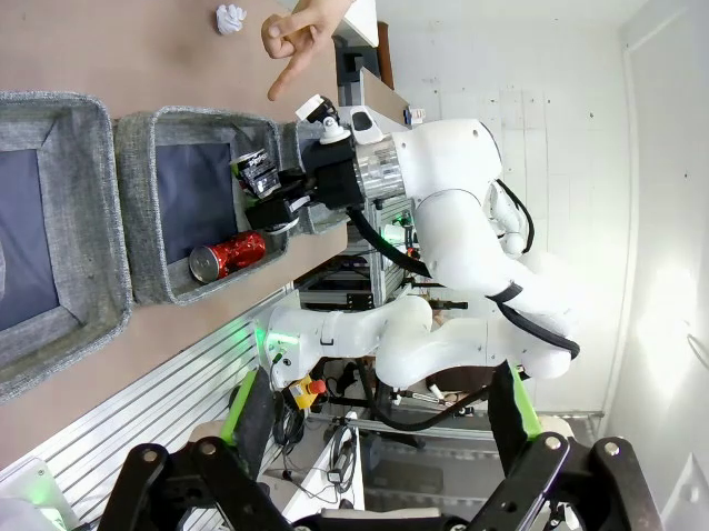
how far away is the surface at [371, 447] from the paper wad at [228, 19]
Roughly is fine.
Roughly 3.8 meters.

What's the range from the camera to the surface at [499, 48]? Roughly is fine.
Roughly 2.9 meters.

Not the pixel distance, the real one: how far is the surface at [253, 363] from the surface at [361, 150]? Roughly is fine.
Roughly 0.6 meters.

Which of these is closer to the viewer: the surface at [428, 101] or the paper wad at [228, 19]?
The paper wad at [228, 19].

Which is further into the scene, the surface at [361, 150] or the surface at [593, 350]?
The surface at [593, 350].

